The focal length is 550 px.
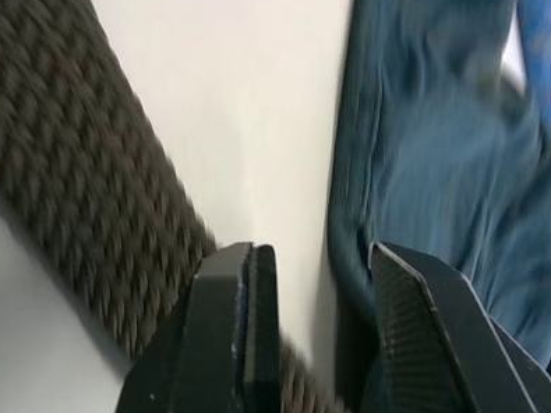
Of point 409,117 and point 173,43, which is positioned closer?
point 173,43

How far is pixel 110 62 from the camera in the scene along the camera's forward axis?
0.330 ft

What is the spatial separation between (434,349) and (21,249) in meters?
0.068

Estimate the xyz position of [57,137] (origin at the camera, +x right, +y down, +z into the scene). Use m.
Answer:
(-0.037, -0.012, 0.094)

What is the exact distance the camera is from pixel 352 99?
190 mm

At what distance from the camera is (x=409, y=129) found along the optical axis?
224 mm

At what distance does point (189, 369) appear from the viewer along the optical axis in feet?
0.203

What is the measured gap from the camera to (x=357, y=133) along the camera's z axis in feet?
0.620

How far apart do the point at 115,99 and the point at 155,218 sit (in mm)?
23

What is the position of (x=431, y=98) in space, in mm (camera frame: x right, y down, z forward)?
(68, -47, 246)

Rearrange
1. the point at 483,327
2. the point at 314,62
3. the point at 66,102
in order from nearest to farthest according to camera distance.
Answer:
1. the point at 483,327
2. the point at 66,102
3. the point at 314,62

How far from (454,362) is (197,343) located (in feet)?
0.099

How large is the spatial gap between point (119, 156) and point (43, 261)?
0.074 ft

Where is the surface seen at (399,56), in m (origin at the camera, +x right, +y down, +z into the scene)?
(0.050, -0.061, 0.229)

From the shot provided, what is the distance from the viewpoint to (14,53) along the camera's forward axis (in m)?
0.089

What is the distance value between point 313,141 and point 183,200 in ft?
0.245

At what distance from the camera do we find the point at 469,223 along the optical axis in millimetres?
304

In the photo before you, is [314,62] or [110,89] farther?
[314,62]

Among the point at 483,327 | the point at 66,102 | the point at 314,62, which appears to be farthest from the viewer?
the point at 314,62

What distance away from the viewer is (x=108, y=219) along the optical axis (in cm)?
9.9

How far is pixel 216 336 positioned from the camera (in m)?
0.065

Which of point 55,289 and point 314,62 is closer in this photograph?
point 55,289
